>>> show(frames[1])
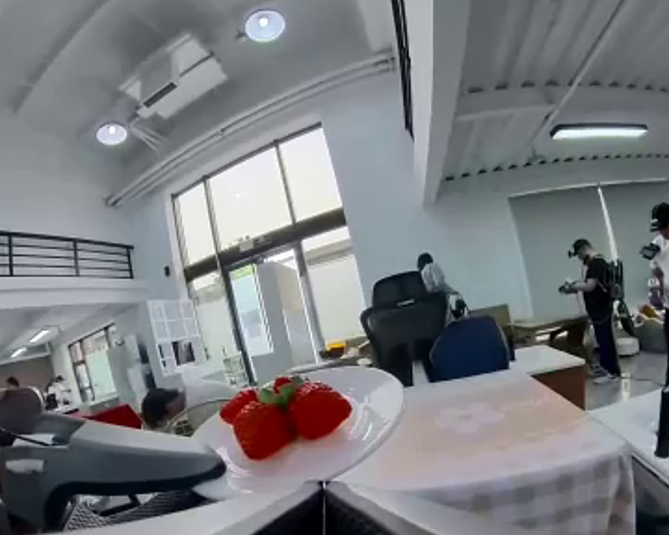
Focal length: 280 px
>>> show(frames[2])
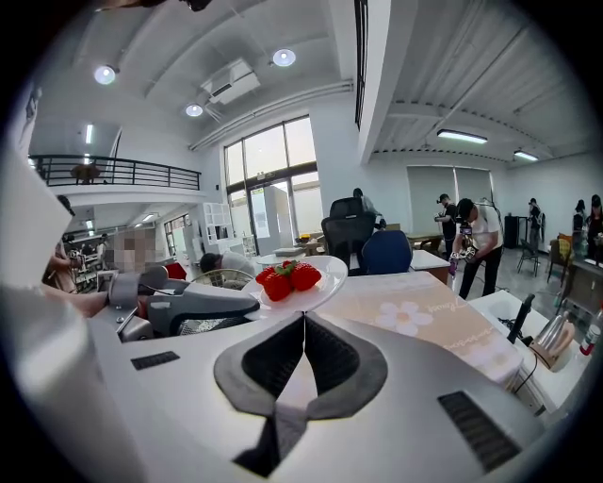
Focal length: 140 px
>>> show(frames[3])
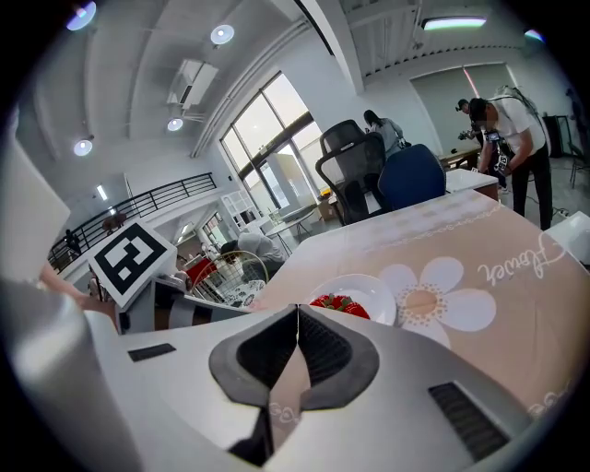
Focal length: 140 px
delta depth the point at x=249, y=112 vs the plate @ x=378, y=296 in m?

3.36

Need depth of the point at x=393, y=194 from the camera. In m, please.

0.80

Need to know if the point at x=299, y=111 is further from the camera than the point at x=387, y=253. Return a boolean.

true

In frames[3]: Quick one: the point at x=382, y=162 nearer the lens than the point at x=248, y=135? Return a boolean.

true

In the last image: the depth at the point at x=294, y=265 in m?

0.42

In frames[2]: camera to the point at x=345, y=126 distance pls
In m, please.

3.29

